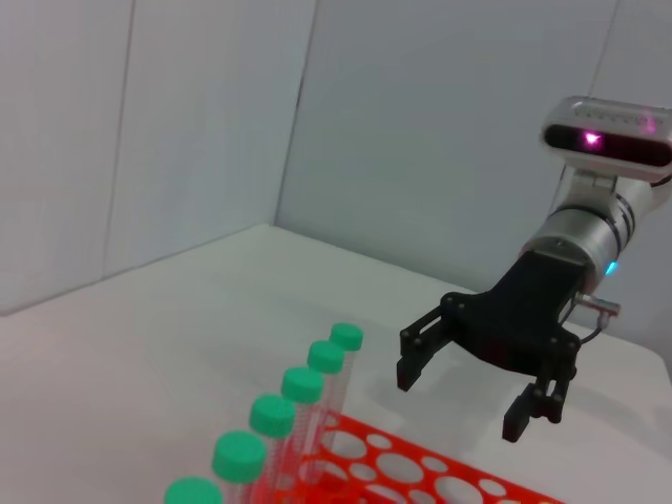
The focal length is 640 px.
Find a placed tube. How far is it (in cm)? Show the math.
Position in the image: (238, 457)
Edges: (212, 461), (261, 473)
Size in pixels = √((261 − 212)² + (473 − 461)²) = 50 px
Real size ≈ 2.1 cm
Distance = focal length × real size ÷ size in pixels = 640 × 2.1 ÷ 50 = 26.9 cm
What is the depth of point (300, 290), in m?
0.766
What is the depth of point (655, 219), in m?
0.832
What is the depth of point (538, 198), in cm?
87.0
